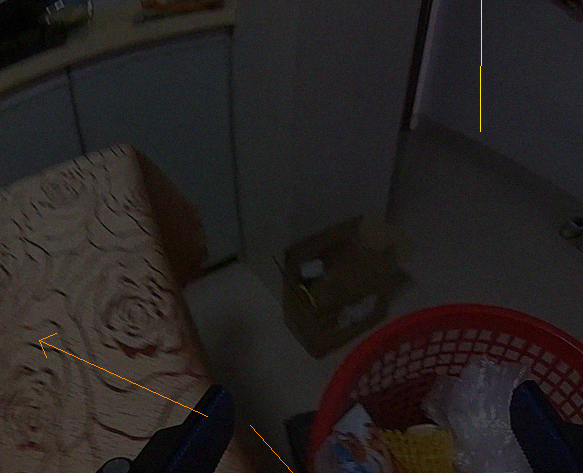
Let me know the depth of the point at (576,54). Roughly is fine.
124 cm.
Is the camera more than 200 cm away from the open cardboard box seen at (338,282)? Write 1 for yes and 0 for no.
0
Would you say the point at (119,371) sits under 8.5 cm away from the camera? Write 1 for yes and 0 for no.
0
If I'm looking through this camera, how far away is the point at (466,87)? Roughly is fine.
182 cm.
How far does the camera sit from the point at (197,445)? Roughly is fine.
9 cm.
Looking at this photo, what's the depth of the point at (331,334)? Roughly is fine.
95 cm.
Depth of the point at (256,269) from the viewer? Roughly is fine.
120 cm.
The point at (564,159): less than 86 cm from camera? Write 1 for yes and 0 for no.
0
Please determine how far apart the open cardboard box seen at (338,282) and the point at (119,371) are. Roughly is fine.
73 cm.
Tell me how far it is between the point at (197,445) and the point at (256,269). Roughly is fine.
112 cm.
